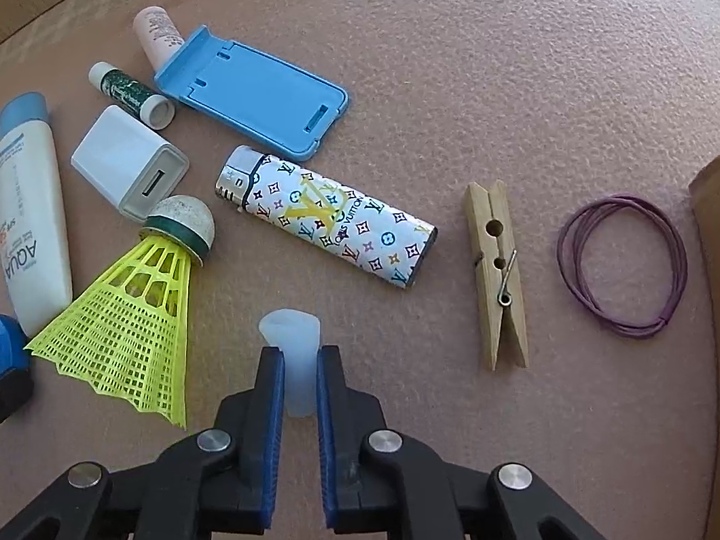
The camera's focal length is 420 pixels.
1. If sunlight bounced off a mirror at the white charger and landed on the small translucent cap seen at column 295, row 358, which way in the frame would the reflected light travel, left or right?
right
2. Turn the image upside down: which of the white charger or the small translucent cap seen at column 295, row 358 would now appear lower?
the white charger
3. If the goal is to get the sunscreen bottle seen at column 30, row 215 farther from the photo's vertical midline, should I tap its left or right side?
right
4. To push the yellow shuttlecock toward the wooden clothespin, which side of the yellow shuttlecock does my hand go on, left or right, from the camera's view?
left
5. If the image is turned a quarter turn clockwise, does the sunscreen bottle seen at column 30, row 215 end up lower or higher than the patterned lighter?
higher
6. Suppose the camera were aimed squarely at the wooden clothespin. Which way, left or right, should it pan to center the green-patterned tube seen at column 129, row 94?
left
